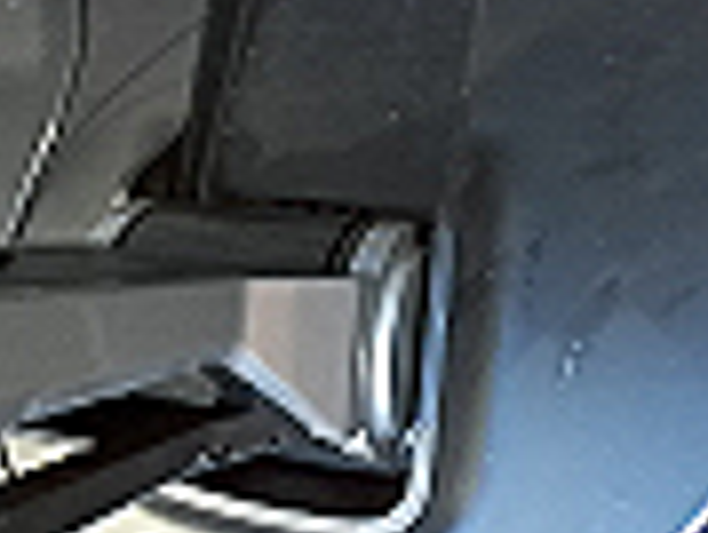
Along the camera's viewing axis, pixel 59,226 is 51.9 cm out.
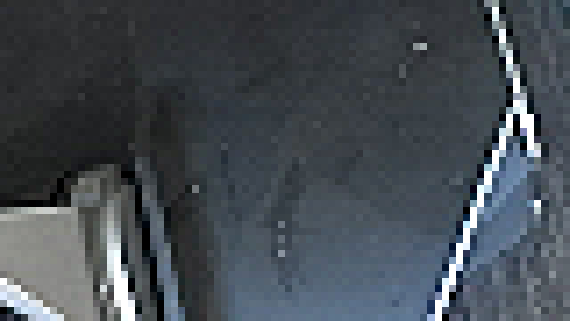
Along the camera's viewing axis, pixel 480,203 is 40.9 cm out.
